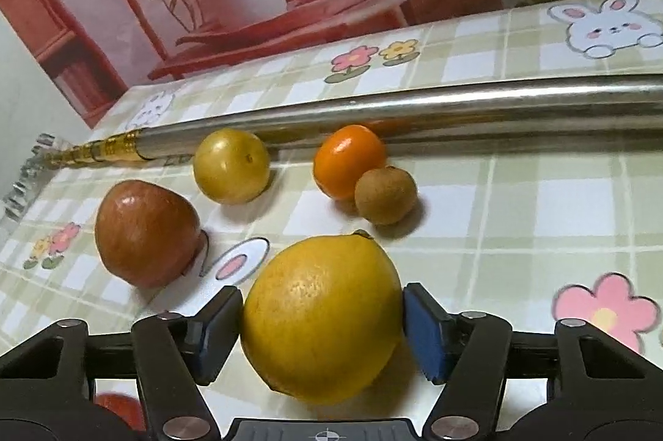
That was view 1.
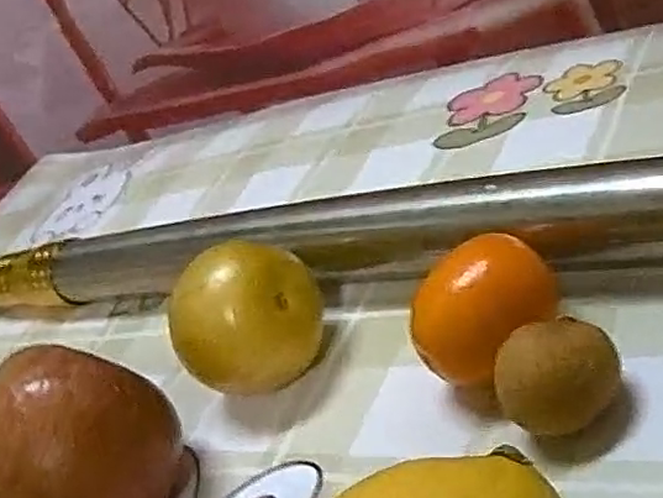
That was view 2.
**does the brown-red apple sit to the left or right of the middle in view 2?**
left

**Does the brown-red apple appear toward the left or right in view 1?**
left

